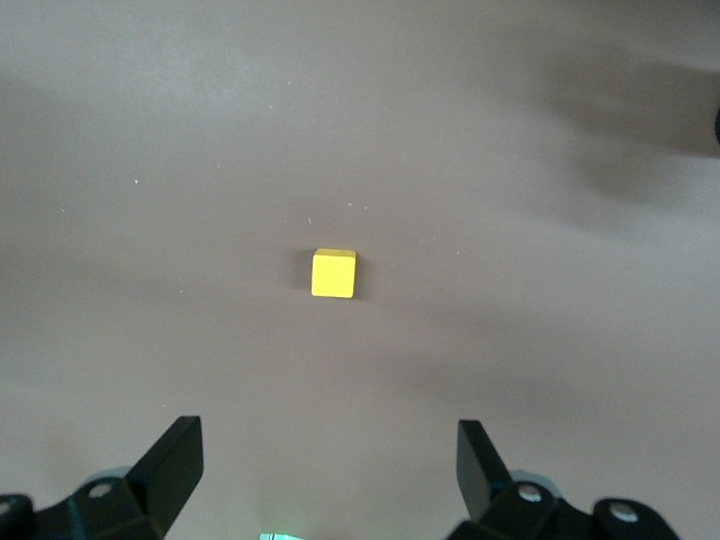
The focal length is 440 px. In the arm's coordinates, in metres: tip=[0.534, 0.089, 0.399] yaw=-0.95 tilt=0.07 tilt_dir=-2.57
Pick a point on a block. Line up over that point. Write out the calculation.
Block: at (334, 273)
Spot straight below the gripper: (351, 265)
Offset right in the image ≈ -0.019 m
Offset up in the image ≈ -0.010 m
Image right, in the arm's axes = (cos(yaw), sin(yaw)) = (cos(-0.95), sin(-0.95)) = (0.582, -0.813)
Image up, in the arm's axes = (-sin(yaw), cos(yaw)) = (0.813, 0.582)
Move = offset right × image right + offset up × image up = -0.019 × (0.582, -0.813) + (-0.010) × (0.813, 0.582) = (-0.019, 0.010) m
Goal = tip + move = (0.534, 0.089) + (-0.019, 0.010) = (0.515, 0.099) m
Length of the move = √((-0.019)² + 0.010²) = 0.021 m
Already lined up (within 0.02 m)? 0.021 ≥ 0.02, so no
